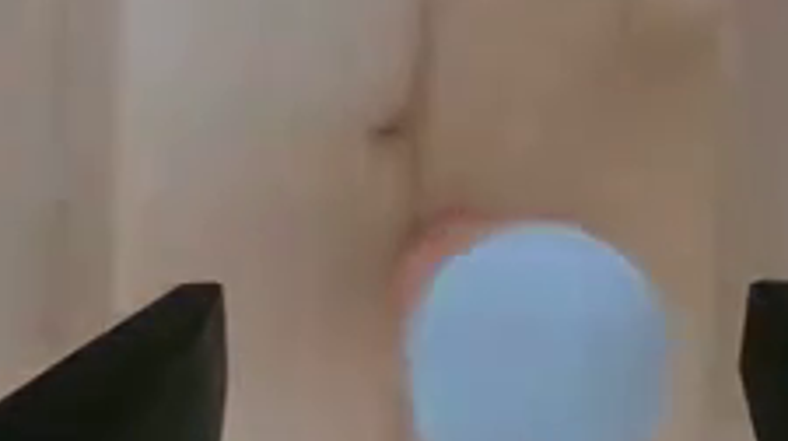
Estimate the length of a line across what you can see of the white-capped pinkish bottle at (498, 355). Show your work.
Physical size ≈ 2.6 cm
Edge pixels: (401, 355), (667, 355)
Size in the image = 667 − 401 = 266 px
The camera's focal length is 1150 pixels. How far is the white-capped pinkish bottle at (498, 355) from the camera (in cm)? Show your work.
Depth = focal length × physical size / size in the image = 1150 × 2.6 / 266 = 11.2 cm
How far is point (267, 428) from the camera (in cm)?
16.9
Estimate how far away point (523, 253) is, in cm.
11.3
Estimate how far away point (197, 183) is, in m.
0.170
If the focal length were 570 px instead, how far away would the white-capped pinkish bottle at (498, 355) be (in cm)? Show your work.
Depth = focal length × physical size / size in the image = 570 × 2.6 / 266 = 5.6 cm
